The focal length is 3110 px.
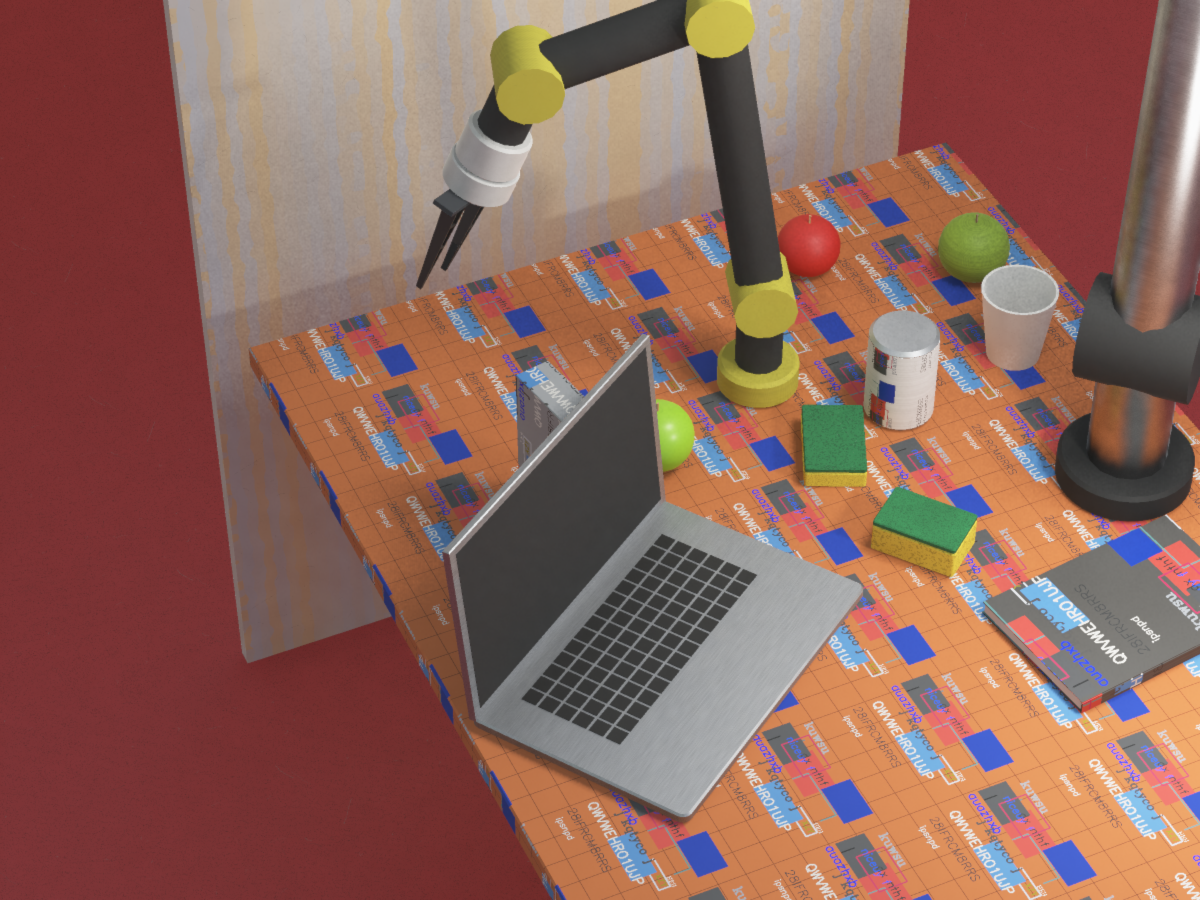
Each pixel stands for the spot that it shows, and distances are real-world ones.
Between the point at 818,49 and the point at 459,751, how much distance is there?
948 mm

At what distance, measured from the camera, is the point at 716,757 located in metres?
2.936

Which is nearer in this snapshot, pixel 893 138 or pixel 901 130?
pixel 893 138

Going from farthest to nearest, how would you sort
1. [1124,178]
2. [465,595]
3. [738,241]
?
[1124,178] → [738,241] → [465,595]

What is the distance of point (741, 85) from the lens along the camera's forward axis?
3.035 m

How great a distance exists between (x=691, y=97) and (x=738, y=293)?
1.485 feet

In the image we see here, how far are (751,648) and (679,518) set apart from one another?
0.193 metres

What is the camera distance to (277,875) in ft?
11.949

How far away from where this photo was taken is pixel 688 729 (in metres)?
2.962

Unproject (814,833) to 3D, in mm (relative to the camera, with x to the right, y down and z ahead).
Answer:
(199, 355, 2884)

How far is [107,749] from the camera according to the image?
3785mm

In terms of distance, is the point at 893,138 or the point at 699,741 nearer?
the point at 699,741

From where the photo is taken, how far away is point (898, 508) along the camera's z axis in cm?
313.9

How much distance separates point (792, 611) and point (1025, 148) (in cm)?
174.0

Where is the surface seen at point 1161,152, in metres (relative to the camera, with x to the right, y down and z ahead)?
(0.529, -0.280, 2.933)

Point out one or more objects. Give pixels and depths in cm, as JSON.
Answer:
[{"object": "can", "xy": [901, 370], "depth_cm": 321.9}, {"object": "sponge", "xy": [924, 531], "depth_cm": 311.5}]

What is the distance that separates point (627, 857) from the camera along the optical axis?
9.395 ft

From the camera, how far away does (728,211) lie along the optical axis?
3151 mm
